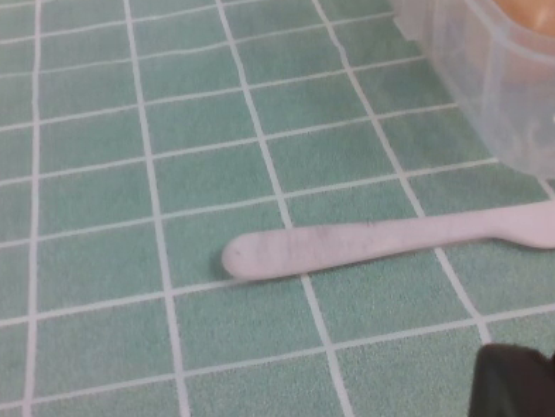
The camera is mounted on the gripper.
Query: Who is nearer to the camera, point (x=108, y=174) or point (x=209, y=389)? Answer in JSON.
Result: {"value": "point (x=209, y=389)"}
Query: What's the distance from my viewpoint to the white plastic knife at (x=430, y=238) (millimetres)? Answer in JSON.
Result: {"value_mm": 309}
Query: Which is further off, point (x=216, y=393) or point (x=197, y=274)? Answer in JSON.
Result: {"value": "point (x=197, y=274)"}
Query: Would you say point (x=259, y=342) lies more than 100 millimetres from where the camera is? Answer in JSON.
Result: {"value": true}
Query: How far from the camera would you say point (x=276, y=390) is (millimetres)? Answer in JSON.
Result: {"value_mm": 266}
Query: Point (x=197, y=274) and the white plastic knife at (x=430, y=238): distance (millimetres)? Answer in JSON.
Result: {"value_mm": 84}
